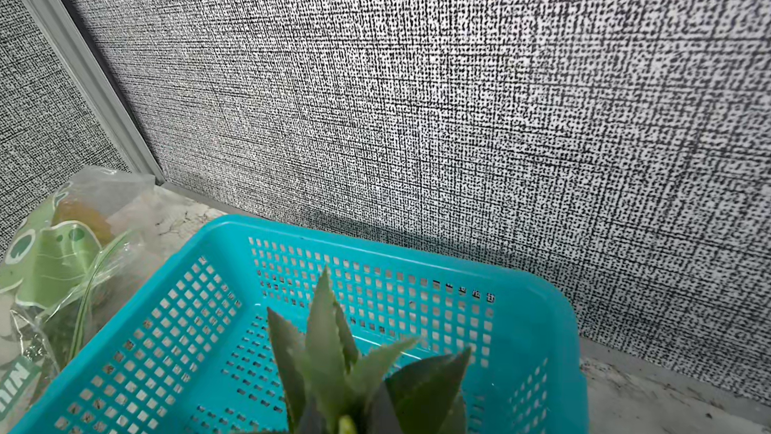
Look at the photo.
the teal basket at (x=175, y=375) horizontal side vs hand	left
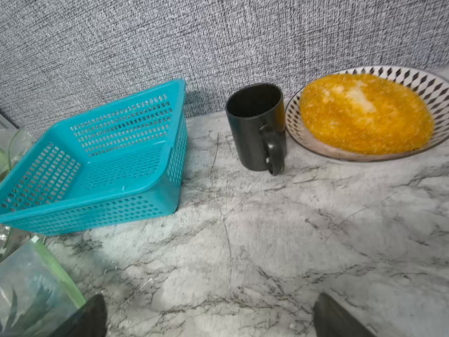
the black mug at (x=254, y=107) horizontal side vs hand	right
